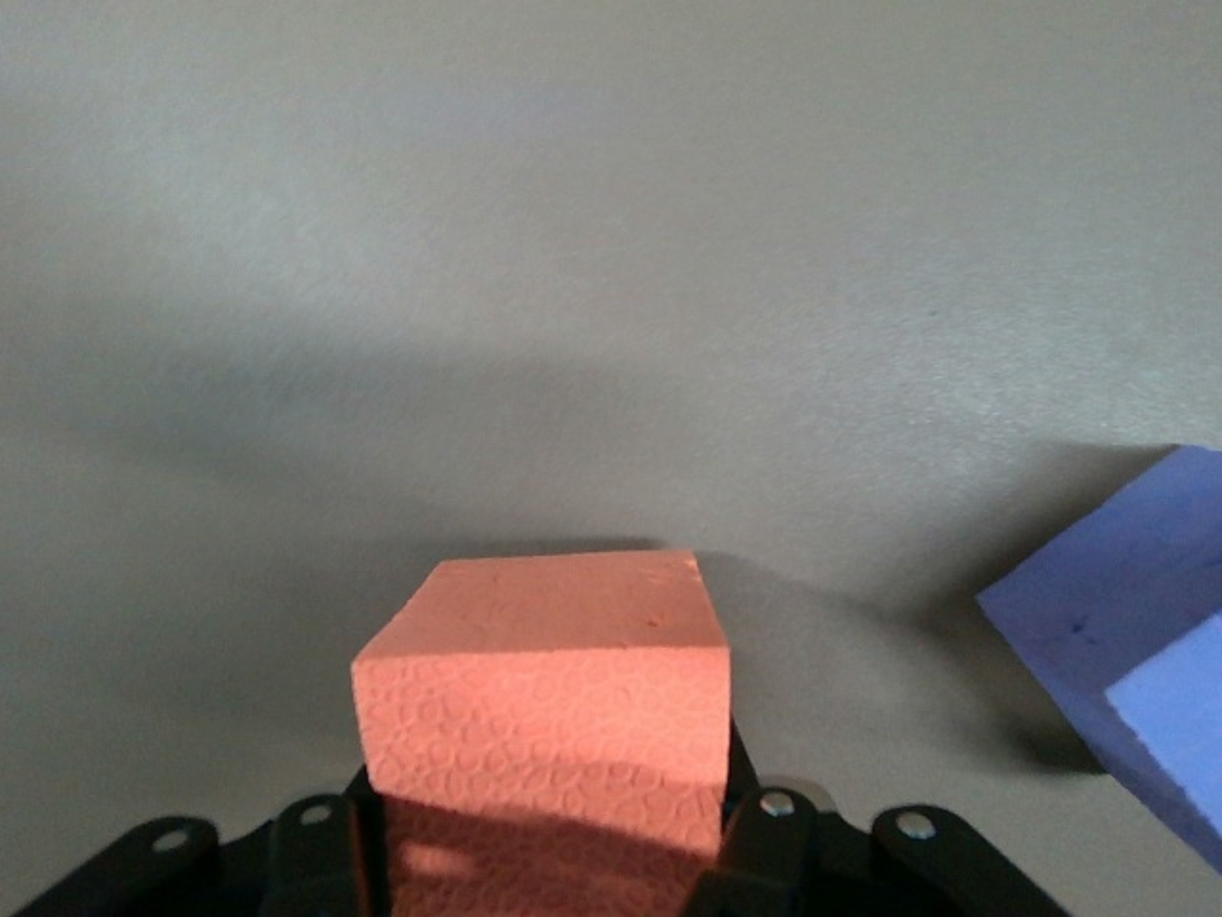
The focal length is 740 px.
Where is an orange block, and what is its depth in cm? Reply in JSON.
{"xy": [545, 696], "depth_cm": 11.3}
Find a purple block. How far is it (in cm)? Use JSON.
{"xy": [1104, 610], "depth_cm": 14.4}
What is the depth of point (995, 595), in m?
0.18
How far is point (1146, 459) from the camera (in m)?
0.18
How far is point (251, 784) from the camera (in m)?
0.20
